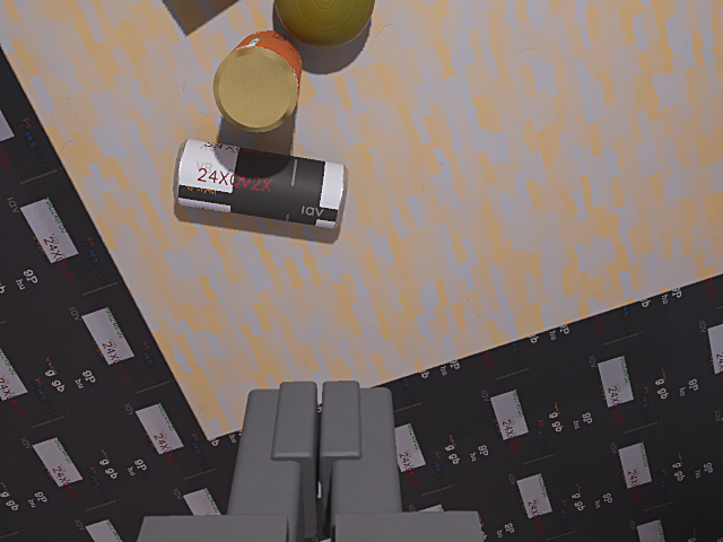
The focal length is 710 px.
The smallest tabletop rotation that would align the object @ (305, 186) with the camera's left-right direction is 10 deg.
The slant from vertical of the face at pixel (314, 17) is 66 deg.
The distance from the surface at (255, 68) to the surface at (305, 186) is 0.133 m.
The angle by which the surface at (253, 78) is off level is 0 deg.
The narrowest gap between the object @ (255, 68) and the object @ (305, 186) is 0.038 m.
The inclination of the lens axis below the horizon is 67 deg.
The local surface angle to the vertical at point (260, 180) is 67 deg.
